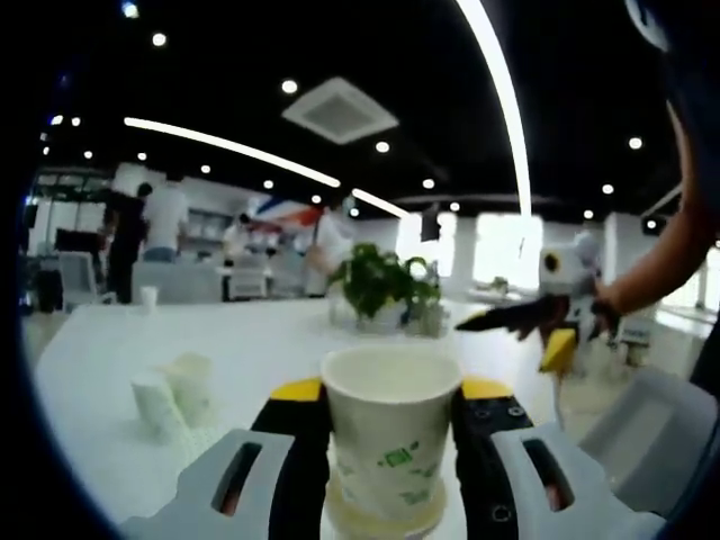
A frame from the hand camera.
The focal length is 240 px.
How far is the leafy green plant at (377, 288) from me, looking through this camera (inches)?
I'd say 30.3 inches.
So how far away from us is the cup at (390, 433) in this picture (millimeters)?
I'd say 73 millimeters.
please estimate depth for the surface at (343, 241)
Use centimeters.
The depth is 166.4 centimeters.
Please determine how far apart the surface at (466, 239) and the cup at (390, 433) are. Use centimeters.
Somewhere around 598.3 centimeters.
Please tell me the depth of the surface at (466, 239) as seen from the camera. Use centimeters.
562.1 centimeters, roughly.
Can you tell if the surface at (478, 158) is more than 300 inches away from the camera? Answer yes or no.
No
